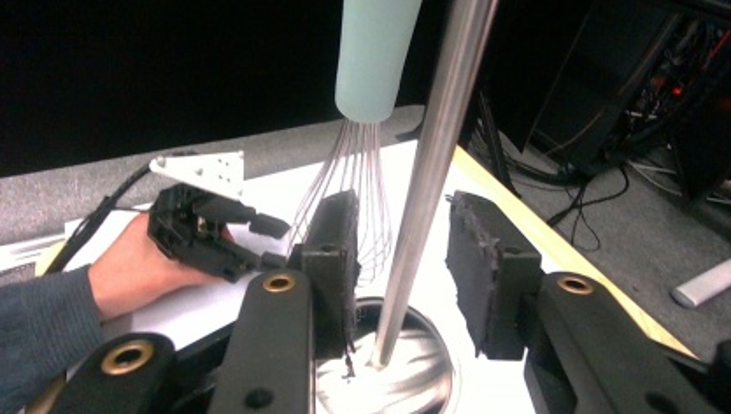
**Question:** I want to know how far the spot at <495, 67> is from the camera.
**Answer:** About 152 cm.

**Question:** Compare the spot at <537, 51> with the spot at <76, 272>: which one is closer to the camera?
**Answer:** The spot at <76, 272> is nearer the lens.

**Question:** Depth reading at the spot at <25, 251>?
**Answer:** It's 110 cm away.

**Question:** Estimate the real-world distance between the spot at <335, 346> and the spot at <537, 51>.
**Answer:** It's about 150 cm.

**Question:** Check if the spot at <617, 251> is closer to camera than the spot at <335, 346>. (yes/no)
**Answer:** No

